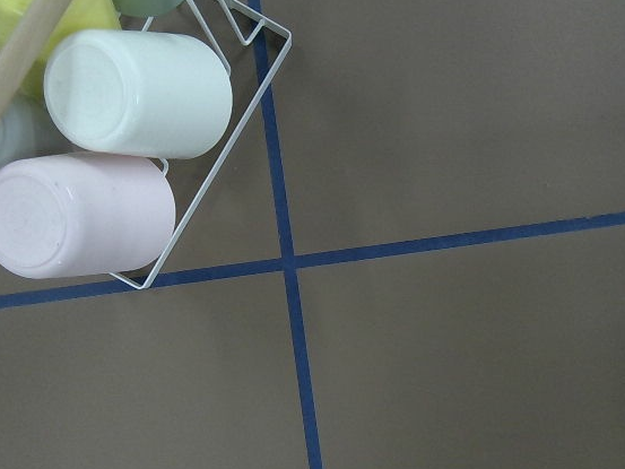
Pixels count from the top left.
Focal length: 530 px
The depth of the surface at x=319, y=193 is 16.3 inches.
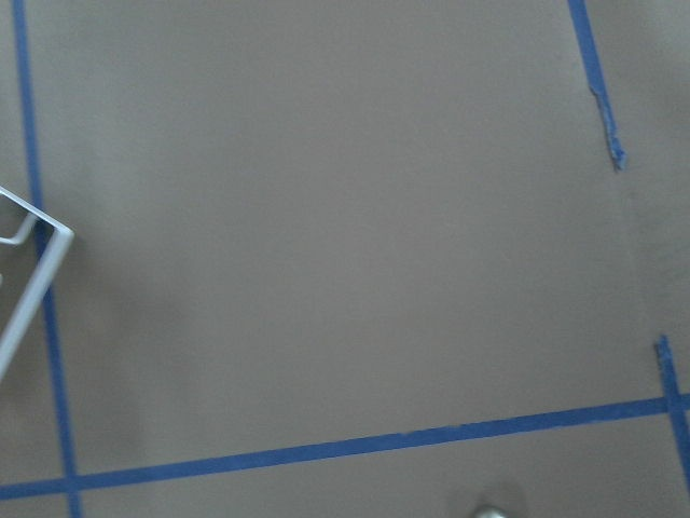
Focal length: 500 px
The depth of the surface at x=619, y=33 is 14.4 inches.
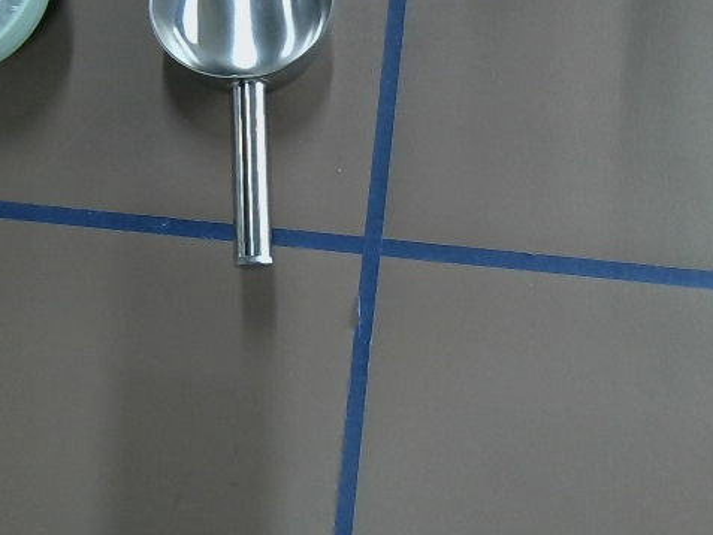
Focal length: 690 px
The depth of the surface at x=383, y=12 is 15.4 inches.
